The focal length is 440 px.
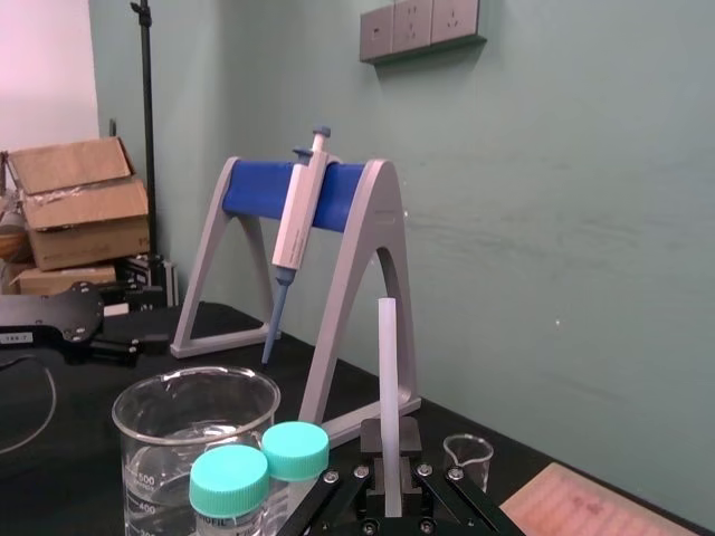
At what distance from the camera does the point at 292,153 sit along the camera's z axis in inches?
42.75

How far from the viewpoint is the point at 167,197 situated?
168.4 cm

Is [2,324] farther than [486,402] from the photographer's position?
No

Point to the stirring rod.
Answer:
[387,369]

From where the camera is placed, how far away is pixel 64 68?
2.164 metres

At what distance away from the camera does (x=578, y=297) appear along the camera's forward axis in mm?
639

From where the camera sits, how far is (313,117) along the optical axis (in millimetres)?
1015

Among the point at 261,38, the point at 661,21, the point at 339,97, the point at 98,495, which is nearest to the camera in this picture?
the point at 98,495

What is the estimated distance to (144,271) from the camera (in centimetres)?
160.8

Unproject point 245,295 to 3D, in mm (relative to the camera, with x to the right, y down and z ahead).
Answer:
(-359, 62, 1352)

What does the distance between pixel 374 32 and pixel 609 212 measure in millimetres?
528

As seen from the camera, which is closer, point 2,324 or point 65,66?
point 2,324

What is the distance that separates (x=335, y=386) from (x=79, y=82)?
2449 millimetres

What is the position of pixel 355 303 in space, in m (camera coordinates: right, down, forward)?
(-0.014, 0.062, 0.980)

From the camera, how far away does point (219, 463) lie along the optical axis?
196 millimetres

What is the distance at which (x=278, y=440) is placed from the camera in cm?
21.7

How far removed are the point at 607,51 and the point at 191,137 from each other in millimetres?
1281

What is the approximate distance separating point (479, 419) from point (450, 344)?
14.0 centimetres
